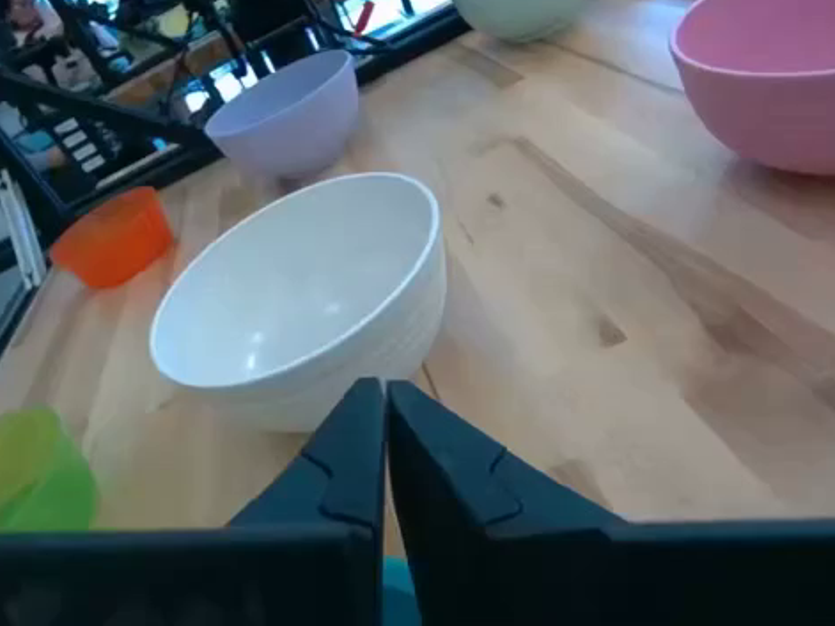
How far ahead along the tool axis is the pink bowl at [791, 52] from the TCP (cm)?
23.3 cm in the pointing direction.
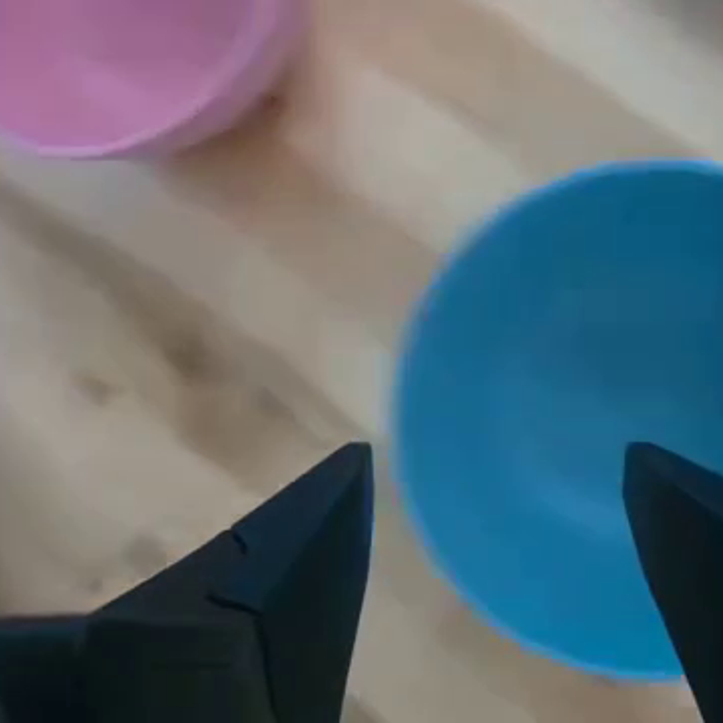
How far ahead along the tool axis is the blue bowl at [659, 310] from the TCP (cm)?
14.5 cm in the pointing direction.
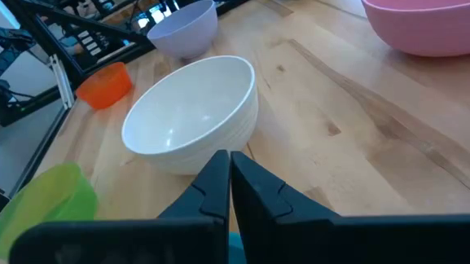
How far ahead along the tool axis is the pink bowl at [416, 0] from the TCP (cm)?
23.3 cm in the pointing direction.
